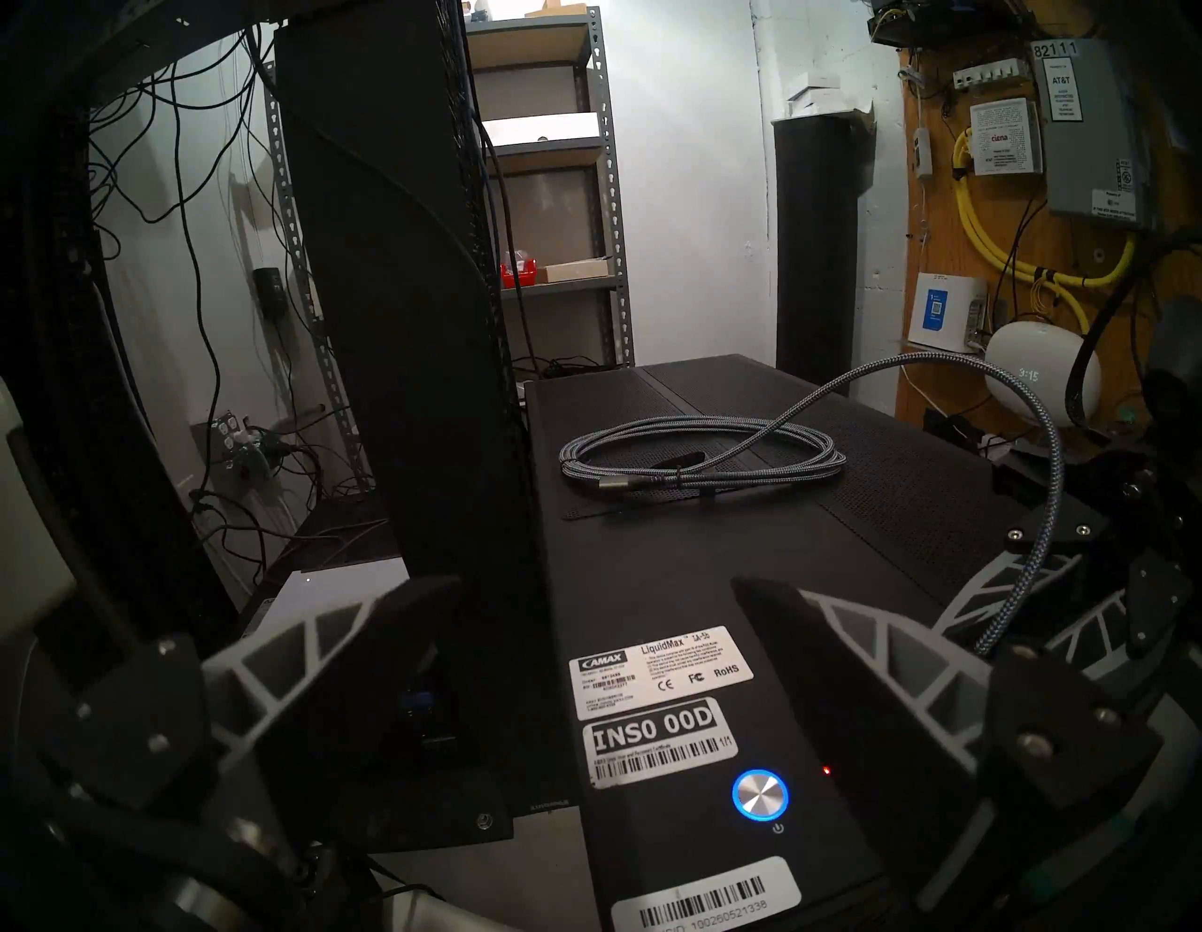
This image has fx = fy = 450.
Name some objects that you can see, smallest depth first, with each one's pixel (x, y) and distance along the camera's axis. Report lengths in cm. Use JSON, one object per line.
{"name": "coiled gray braided cable", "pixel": [827, 461], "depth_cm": 31.3}
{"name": "white box", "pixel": [313, 592], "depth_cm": 76.2}
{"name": "yellow cable", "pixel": [1023, 271], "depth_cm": 86.7}
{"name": "white box", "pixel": [940, 311], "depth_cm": 108.0}
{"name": "gray metal shelving unit", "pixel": [575, 42], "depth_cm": 115.3}
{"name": "white box", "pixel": [511, 131], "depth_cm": 117.4}
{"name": "white box", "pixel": [806, 81], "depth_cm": 124.2}
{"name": "white box", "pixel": [808, 98], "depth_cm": 125.5}
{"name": "red plastic object", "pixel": [526, 265], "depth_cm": 132.2}
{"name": "white box", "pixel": [590, 267], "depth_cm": 134.3}
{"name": "black power adapter", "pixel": [270, 286], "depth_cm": 136.6}

